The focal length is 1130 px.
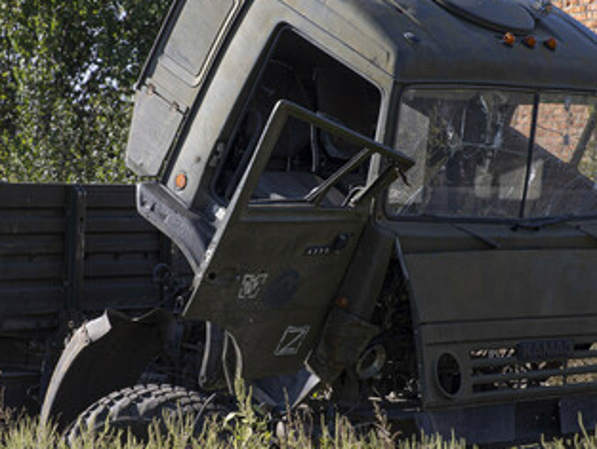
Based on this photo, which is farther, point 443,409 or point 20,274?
point 20,274

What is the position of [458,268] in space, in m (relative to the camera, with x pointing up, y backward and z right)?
(-0.23, -5.99, 0.84)

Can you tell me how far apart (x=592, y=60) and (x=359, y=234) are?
6.24 ft

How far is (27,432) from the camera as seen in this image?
5.70 metres

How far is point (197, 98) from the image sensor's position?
680 cm

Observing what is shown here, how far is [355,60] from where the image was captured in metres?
6.03

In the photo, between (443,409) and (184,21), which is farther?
(184,21)

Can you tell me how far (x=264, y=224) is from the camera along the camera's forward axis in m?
5.58

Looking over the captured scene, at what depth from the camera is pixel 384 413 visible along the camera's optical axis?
19.8 ft

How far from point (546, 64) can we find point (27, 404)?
3808mm

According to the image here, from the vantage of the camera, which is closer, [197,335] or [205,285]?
[205,285]

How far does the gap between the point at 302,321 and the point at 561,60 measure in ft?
7.03

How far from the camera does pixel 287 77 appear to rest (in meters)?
6.88

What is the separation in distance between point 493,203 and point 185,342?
2.15 m

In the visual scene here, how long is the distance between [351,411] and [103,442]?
4.52 ft

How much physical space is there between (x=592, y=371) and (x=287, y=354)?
1.74 m

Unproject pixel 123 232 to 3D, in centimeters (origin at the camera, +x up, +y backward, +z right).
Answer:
(-5, -752, -118)

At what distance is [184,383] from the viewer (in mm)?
7082

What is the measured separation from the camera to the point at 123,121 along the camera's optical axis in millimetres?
15837

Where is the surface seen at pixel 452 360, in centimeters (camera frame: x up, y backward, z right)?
(-71, -594, 81)

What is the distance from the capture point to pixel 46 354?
23.6 ft
